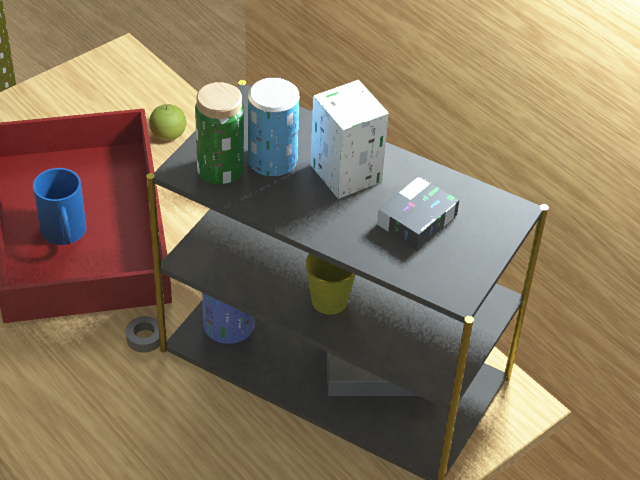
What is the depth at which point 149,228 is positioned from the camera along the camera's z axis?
225.2 centimetres

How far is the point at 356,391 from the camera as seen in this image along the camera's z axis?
6.604 feet

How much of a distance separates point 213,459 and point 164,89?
2.668 ft

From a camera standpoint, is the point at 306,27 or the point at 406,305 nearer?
the point at 406,305

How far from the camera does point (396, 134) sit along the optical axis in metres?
2.586

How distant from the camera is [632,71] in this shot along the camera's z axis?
201.9 cm

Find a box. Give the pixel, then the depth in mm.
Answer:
(417, 212), 1747 mm

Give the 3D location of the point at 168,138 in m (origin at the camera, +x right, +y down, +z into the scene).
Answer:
(-0.263, -0.176, 2.378)

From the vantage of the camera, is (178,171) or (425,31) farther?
(425,31)

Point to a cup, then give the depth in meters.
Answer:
(328, 285), 1.837 meters

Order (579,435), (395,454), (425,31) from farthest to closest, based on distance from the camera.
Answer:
1. (579,435)
2. (425,31)
3. (395,454)

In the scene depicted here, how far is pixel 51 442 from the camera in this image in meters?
1.959

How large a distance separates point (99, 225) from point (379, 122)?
27.04 inches

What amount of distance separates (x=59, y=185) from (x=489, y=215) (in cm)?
77.7

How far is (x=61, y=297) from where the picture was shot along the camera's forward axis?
208.9 cm

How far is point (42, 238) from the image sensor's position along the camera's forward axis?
7.309 ft

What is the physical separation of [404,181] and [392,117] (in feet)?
2.489

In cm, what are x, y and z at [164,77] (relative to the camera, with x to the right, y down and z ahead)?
(-28.6, -29.9, 252.0)

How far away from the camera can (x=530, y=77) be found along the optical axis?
7.236 feet
